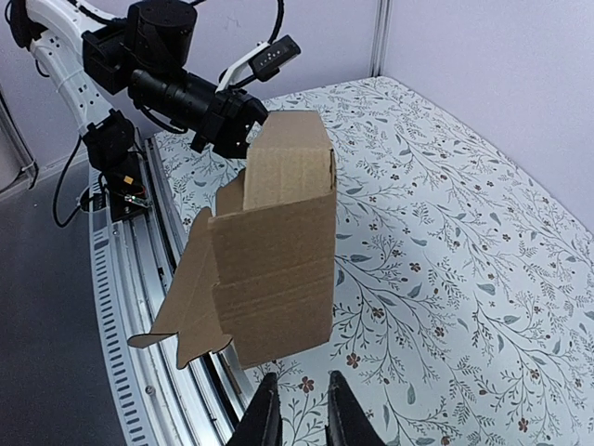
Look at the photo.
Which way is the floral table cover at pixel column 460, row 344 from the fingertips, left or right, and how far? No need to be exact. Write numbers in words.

eight inches right

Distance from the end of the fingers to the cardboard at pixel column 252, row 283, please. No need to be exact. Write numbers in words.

two inches

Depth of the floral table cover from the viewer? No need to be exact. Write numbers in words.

fourteen inches

